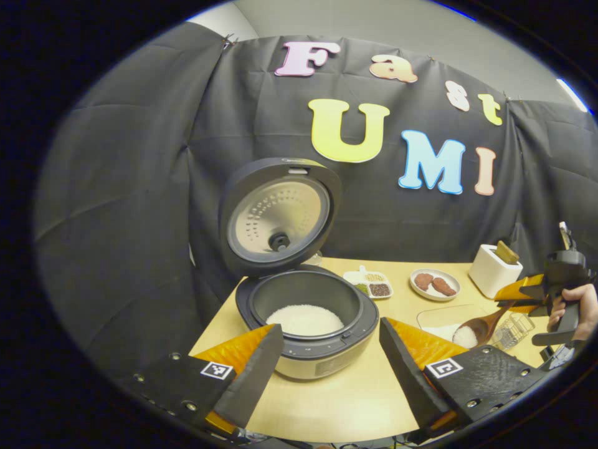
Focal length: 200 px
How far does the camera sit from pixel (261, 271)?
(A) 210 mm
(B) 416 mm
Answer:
(B)
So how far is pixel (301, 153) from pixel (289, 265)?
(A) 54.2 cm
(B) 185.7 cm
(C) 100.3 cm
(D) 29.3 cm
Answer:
(A)
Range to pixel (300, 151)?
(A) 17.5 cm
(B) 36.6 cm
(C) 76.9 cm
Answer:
(C)
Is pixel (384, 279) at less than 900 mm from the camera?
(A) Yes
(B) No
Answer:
(A)
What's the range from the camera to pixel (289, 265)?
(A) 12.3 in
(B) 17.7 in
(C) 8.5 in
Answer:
(B)
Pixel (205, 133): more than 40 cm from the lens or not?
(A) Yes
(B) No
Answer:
(A)
